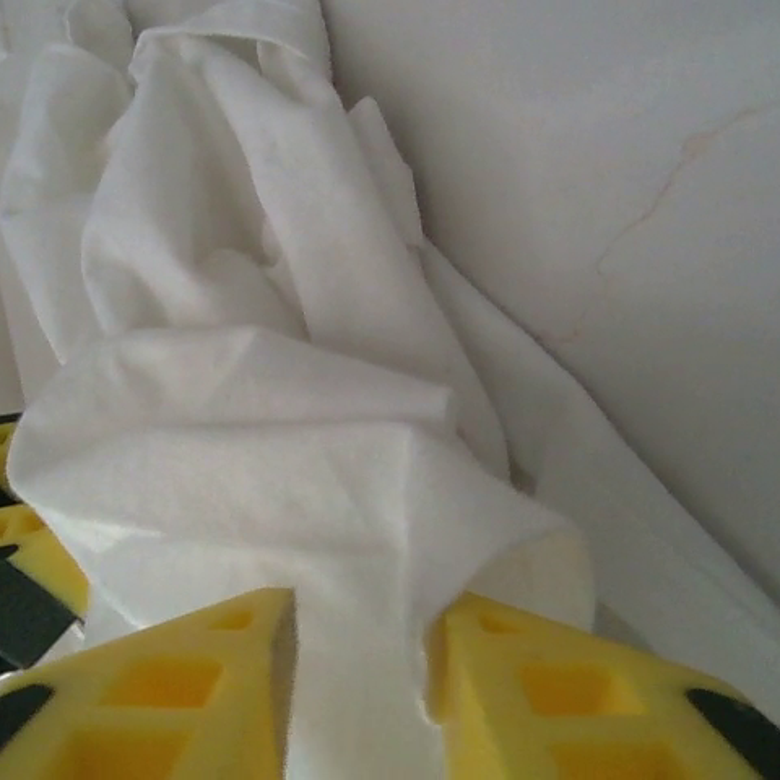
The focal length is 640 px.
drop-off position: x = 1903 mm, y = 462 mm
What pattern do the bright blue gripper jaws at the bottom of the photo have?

The gripper jaws are yellow, not blue.

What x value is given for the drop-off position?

1903 mm

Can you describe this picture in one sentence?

A crumpled white cloth lies on a pale surface with faint brownish veins, with the yellow jaws of a gripper on either side of part of it.

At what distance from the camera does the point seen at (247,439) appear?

113 mm.

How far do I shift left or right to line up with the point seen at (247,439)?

21 mm left.

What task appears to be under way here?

Handling or folding white fabric

